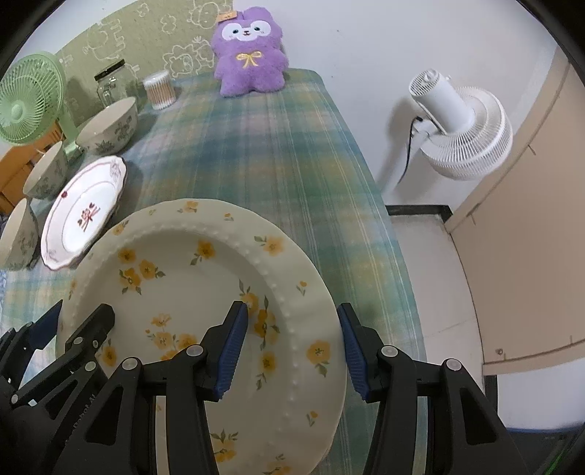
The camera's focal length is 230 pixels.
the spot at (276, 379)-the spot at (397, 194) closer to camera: the spot at (276, 379)
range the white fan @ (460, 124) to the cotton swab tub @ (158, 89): 63.9 centimeters
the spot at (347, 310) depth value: 10.5 centimeters
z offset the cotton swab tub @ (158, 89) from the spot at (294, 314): 18.5 centimeters
